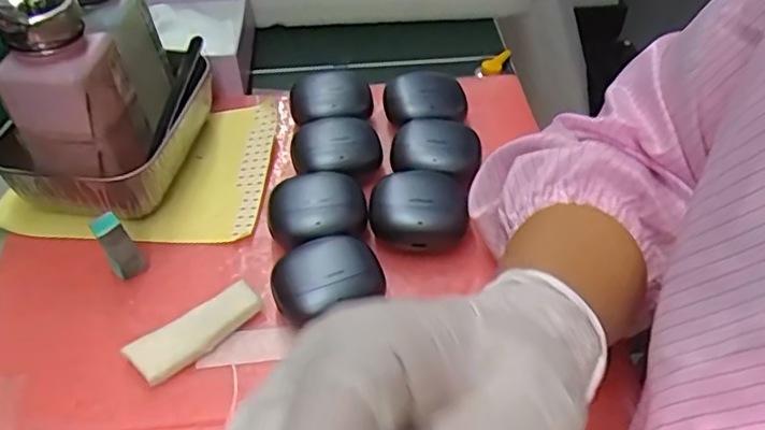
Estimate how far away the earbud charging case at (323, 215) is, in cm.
36.9
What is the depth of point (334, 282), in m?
0.32
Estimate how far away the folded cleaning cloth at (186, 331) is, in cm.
32.7
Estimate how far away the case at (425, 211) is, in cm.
37.0
